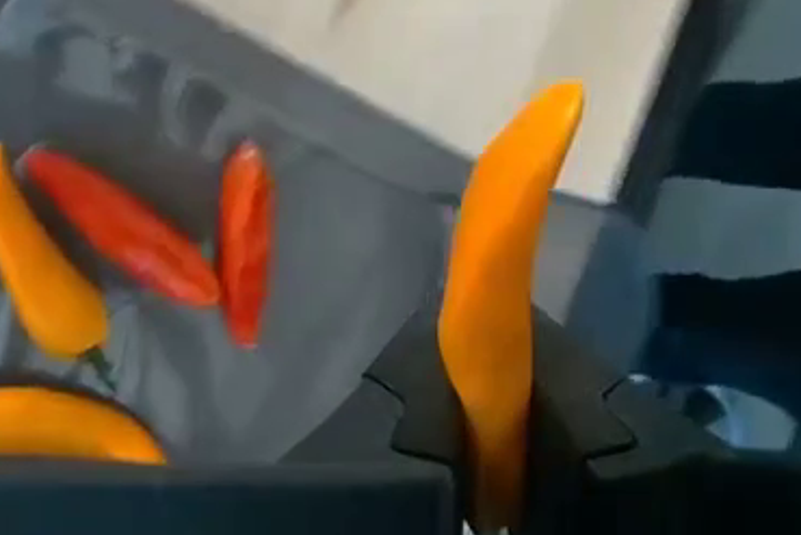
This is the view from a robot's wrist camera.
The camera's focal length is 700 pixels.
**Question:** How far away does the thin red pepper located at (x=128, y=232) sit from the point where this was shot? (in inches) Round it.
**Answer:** Maybe 7 inches.

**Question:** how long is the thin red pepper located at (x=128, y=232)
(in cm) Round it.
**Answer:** I'd guess 6 centimetres.

